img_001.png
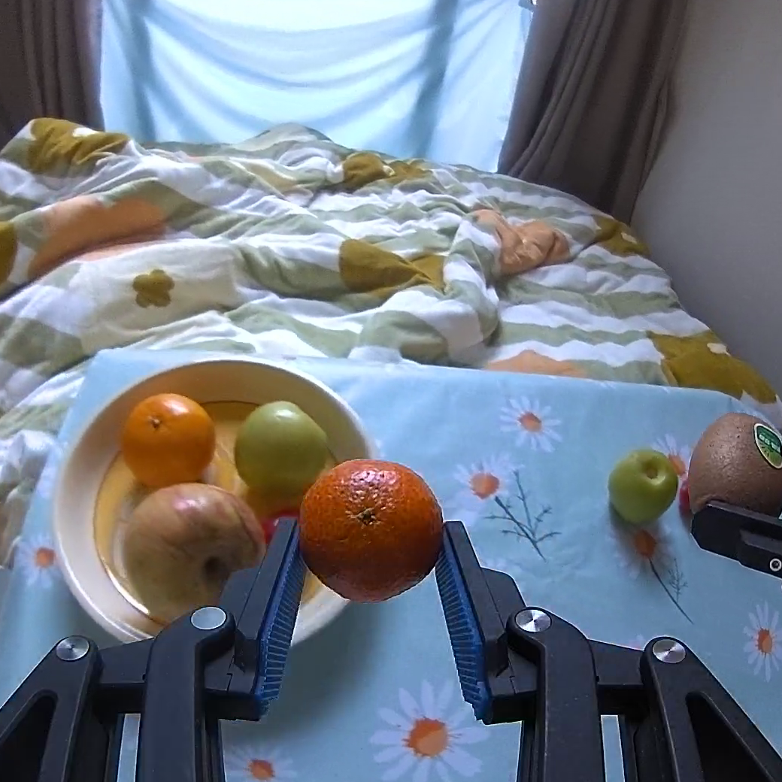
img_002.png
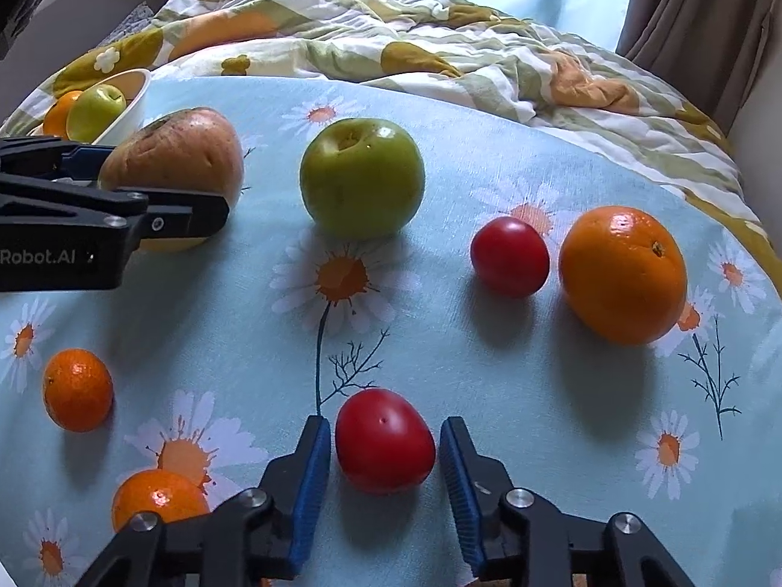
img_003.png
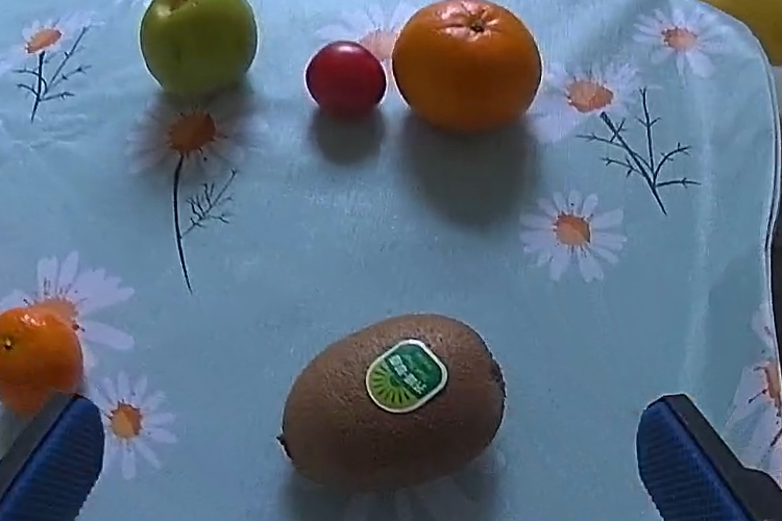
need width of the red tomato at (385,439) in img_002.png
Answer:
29 mm.
